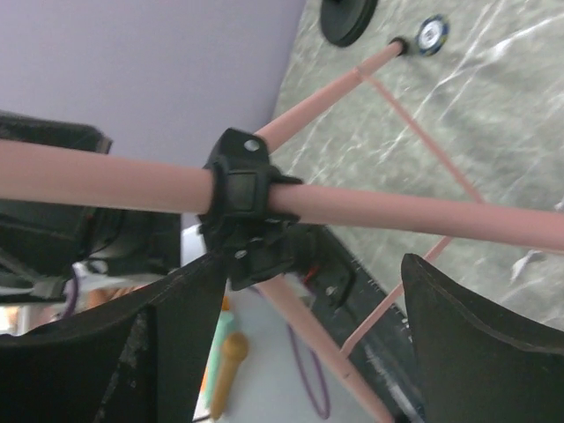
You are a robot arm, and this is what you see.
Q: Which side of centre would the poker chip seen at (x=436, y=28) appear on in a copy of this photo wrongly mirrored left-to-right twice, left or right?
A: right
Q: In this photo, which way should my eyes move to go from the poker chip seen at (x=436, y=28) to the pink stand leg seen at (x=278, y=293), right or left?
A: left
